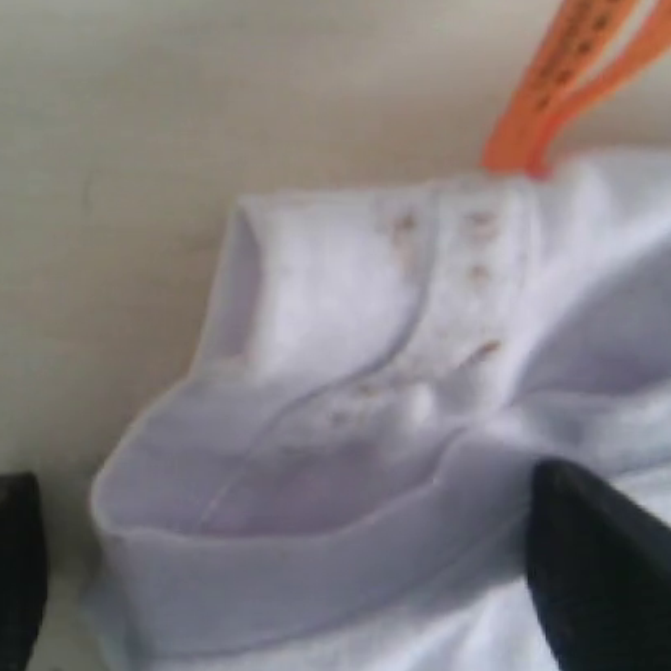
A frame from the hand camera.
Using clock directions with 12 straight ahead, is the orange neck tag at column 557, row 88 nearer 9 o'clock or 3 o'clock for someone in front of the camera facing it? 9 o'clock
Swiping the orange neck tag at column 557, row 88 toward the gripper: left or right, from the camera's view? left
